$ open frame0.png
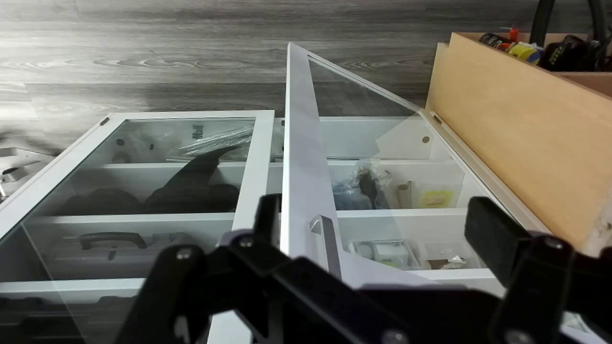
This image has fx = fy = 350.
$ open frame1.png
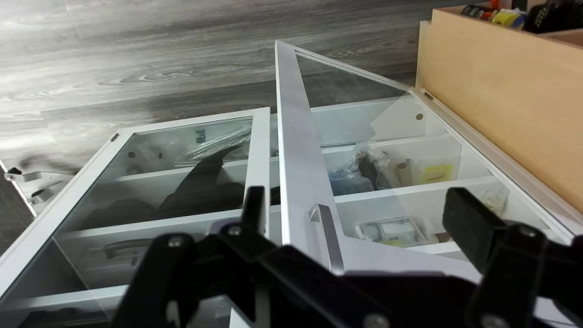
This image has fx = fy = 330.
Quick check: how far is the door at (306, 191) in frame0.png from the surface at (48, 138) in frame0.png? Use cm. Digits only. 152.6
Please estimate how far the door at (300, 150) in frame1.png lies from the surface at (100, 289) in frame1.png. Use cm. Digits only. 53.2
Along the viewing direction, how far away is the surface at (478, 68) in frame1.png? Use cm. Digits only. 96.5
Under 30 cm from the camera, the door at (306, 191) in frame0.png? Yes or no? no
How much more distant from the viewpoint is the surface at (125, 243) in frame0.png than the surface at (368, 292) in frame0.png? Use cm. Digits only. 71.0
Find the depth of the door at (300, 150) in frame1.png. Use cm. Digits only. 50.1
